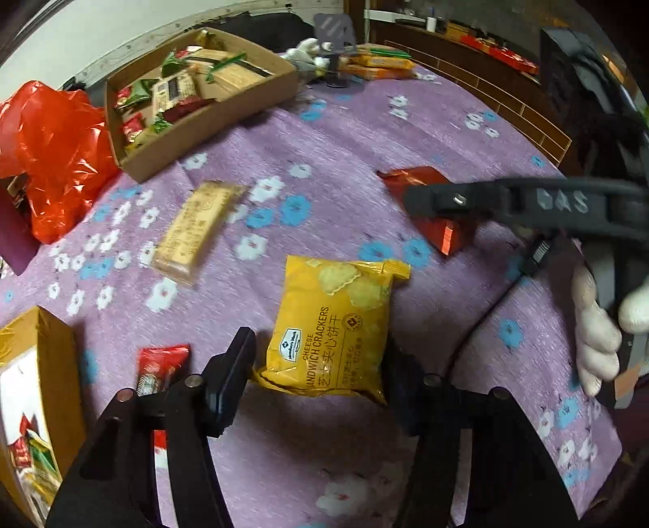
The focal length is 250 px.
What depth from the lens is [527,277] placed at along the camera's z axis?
135 mm

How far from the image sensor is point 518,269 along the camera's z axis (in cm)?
14.0

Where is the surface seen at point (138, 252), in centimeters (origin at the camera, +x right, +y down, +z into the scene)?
(-13.5, -1.2, 15.9)

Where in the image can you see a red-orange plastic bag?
[45,146]

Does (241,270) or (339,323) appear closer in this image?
(339,323)

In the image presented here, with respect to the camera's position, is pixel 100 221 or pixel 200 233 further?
pixel 100 221

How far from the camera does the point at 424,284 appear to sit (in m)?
0.141

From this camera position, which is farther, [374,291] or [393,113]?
[393,113]

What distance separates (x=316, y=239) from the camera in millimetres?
160

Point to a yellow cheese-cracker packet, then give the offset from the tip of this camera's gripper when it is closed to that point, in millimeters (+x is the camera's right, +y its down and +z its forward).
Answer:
(333,325), offset (9, -10, -26)

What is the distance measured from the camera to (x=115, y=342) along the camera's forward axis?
125 millimetres

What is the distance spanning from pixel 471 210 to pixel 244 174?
16.8cm

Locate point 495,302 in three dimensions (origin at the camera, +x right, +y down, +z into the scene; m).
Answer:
(0.120, 0.023, 0.131)

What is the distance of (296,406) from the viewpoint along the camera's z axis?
0.111 m

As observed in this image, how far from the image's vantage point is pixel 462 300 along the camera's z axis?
0.134 m

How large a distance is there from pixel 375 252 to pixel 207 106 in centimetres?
19.3

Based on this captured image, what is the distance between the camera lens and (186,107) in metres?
0.169

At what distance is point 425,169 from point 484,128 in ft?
0.688

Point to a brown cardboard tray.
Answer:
(227, 118)

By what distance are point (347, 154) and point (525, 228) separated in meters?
0.165
